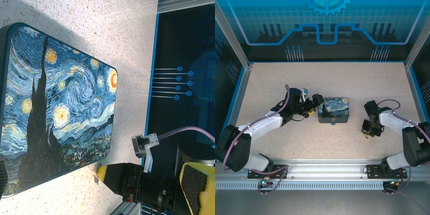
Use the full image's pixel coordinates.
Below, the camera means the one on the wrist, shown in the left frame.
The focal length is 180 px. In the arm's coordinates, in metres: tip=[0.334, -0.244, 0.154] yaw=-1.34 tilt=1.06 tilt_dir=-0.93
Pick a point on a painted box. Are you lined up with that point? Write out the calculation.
Painted box: at (58, 110)
Going straight down, the gripper lands at: (13, 146)
Error right in the picture ~ 0.046 m
Error up in the picture ~ 0.021 m
Picture right, in the arm's axes = (cos(yaw), sin(yaw)) = (cos(-1.34), sin(-1.34)) = (0.229, -0.973)
Picture up, in the arm's axes = (-sin(yaw), cos(yaw)) = (0.973, 0.229)
Move = error right * picture right + error up * picture up = 0.046 * (0.229, -0.973) + 0.021 * (0.973, 0.229) = (0.031, -0.040) m
New position = tip + move = (0.334, -0.244) + (0.031, -0.040) = (0.365, -0.284) m
Distance to move = sqrt(0.031**2 + (-0.040)**2) = 0.051 m
Lined up (within 0.02 m)? 0.051 >= 0.02, so no
